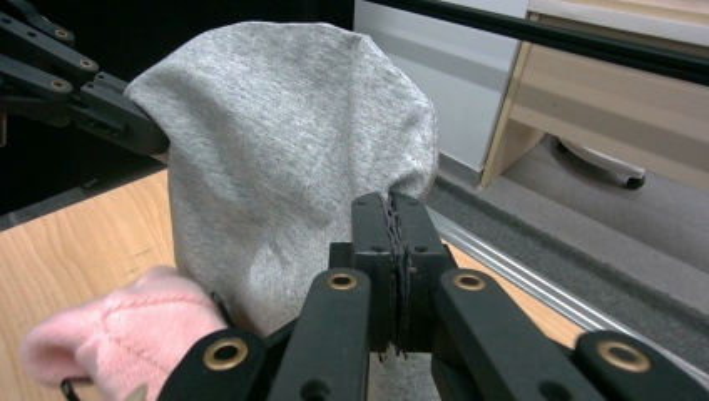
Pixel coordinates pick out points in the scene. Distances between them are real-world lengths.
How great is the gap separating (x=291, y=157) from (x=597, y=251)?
1388 mm

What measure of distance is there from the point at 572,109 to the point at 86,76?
1.286m

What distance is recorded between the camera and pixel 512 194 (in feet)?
4.792

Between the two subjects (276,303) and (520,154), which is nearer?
(276,303)

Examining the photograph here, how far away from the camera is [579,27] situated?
3.258 feet

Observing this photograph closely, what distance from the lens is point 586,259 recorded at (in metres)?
1.202

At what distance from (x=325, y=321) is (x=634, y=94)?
1276 mm

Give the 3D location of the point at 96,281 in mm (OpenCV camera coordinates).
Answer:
(-280, 89, 392)

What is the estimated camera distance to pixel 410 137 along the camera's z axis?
136mm

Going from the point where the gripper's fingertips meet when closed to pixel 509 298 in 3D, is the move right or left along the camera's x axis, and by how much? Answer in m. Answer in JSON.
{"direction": "right", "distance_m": 0.019}

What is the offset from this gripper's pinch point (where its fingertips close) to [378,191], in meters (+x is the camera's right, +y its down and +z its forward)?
(0.000, -0.010, 0.017)

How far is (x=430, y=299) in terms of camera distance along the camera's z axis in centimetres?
7.7

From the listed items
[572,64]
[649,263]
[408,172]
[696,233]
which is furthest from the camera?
[696,233]

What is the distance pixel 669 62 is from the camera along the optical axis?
669mm

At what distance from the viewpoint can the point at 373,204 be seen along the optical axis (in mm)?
110

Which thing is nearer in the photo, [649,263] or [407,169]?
[407,169]

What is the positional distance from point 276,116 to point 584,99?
1227mm

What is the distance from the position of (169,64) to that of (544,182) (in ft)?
5.300

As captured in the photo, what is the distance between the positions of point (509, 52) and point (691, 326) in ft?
3.166

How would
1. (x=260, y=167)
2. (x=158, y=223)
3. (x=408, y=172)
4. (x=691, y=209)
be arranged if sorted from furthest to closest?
(x=691, y=209) > (x=158, y=223) > (x=260, y=167) > (x=408, y=172)

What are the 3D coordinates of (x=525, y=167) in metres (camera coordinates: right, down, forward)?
(0.762, -0.143, 1.603)

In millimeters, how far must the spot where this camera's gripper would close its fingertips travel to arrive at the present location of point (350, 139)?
49

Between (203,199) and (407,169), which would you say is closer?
(407,169)

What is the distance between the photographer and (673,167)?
1.018 meters

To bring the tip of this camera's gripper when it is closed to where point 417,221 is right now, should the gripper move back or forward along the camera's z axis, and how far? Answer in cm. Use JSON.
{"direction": "back", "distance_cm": 1.9}

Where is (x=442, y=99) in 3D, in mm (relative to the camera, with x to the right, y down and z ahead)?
(349, -398, 1431)

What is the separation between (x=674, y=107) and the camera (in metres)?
0.960
